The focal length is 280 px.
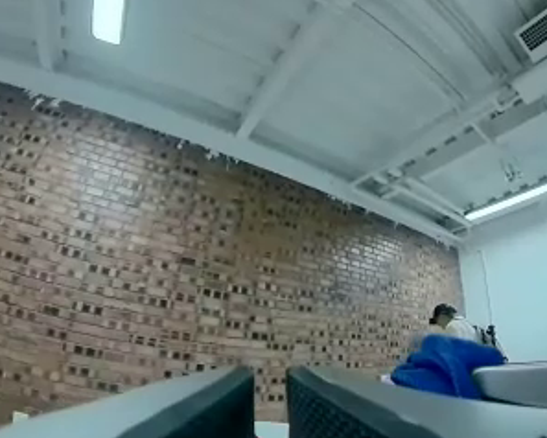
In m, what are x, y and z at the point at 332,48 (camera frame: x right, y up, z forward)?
(0.469, 1.361, 2.010)

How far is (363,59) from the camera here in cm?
206.4

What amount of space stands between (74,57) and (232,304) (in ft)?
8.910

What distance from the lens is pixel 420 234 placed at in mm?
3755

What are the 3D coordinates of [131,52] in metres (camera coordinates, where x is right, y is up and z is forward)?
(-1.248, 1.477, 2.107)

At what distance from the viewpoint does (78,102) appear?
201.4 cm

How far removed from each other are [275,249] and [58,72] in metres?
2.597

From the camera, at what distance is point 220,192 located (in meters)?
2.389

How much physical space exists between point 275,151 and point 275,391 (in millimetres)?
2252

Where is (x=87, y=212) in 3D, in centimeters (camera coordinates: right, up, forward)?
(-133.5, 5.0, 179.3)

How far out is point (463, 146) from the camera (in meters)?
2.677

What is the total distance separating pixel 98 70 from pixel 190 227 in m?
1.812

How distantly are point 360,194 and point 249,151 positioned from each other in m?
1.423

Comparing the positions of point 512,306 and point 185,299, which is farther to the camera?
point 512,306

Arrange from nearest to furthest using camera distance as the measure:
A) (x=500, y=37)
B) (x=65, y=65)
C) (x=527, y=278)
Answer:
(x=500, y=37), (x=65, y=65), (x=527, y=278)

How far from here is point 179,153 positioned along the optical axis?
232.8 cm

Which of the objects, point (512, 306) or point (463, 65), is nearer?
point (463, 65)

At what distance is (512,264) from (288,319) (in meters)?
3.615

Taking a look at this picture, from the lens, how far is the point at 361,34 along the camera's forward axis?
1865 mm

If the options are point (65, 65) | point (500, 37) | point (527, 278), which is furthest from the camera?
point (527, 278)

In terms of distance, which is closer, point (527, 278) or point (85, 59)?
point (85, 59)

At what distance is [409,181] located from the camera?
299.7 centimetres

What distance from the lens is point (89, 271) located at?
1.673m
